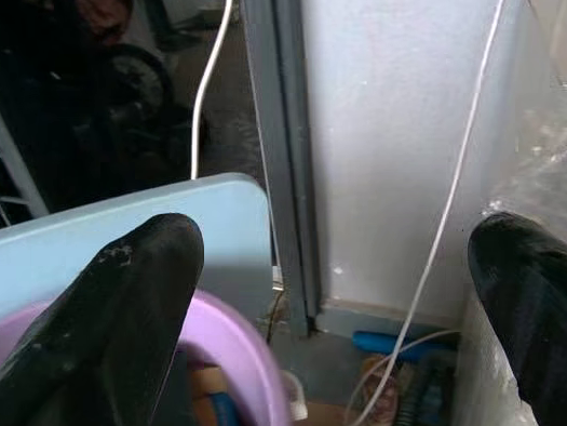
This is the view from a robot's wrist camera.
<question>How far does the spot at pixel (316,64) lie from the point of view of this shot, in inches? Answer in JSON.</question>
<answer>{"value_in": 29.9}</answer>
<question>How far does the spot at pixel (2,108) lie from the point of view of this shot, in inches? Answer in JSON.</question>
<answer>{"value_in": 39.2}</answer>
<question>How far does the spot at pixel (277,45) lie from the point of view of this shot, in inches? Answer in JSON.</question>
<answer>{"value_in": 27.7}</answer>
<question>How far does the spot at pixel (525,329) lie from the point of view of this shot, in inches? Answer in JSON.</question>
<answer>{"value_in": 3.0}</answer>
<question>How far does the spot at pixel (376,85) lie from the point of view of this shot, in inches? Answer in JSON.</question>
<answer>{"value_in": 29.5}</answer>
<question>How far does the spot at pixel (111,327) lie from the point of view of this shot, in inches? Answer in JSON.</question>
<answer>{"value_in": 2.5}</answer>
